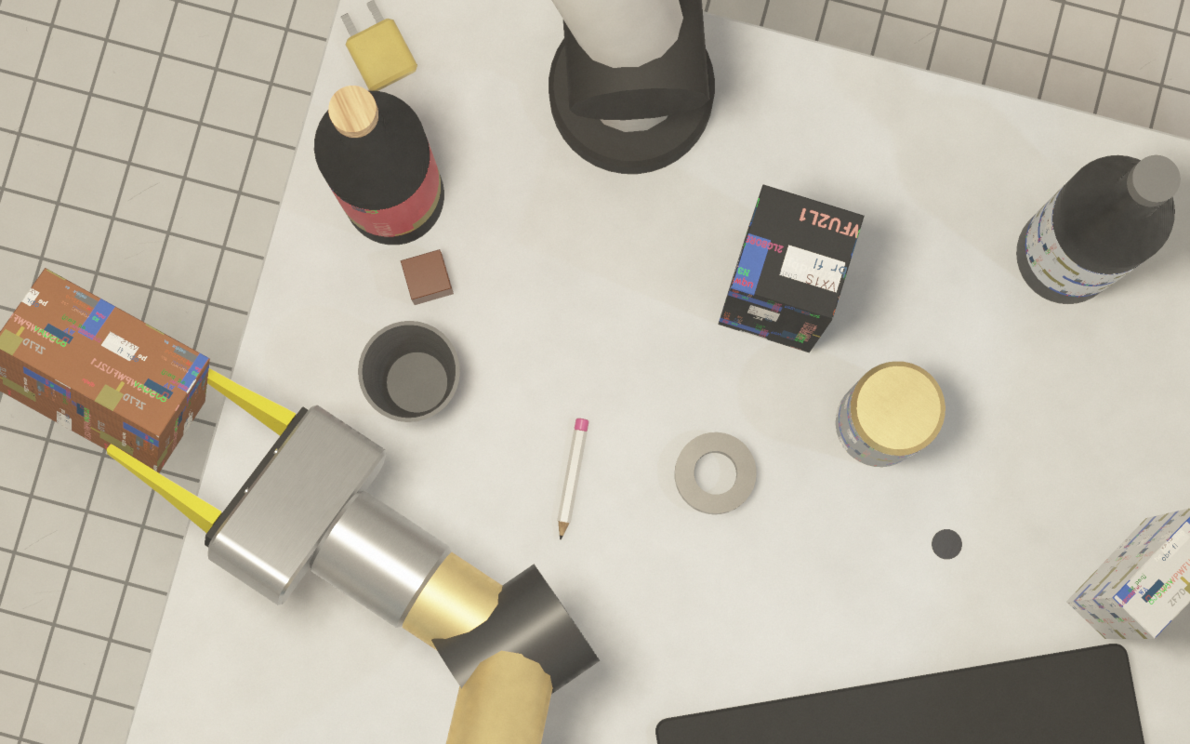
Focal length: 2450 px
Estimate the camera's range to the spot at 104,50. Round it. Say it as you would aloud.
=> two hundred fifty-six centimetres
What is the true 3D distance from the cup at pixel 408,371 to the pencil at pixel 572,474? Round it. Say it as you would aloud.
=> fourteen centimetres
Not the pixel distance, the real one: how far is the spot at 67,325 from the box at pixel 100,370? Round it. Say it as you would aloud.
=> four centimetres
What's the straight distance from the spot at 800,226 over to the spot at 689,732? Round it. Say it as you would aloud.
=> thirty-nine centimetres
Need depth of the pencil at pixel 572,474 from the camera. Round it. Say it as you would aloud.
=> one hundred eighty-one centimetres
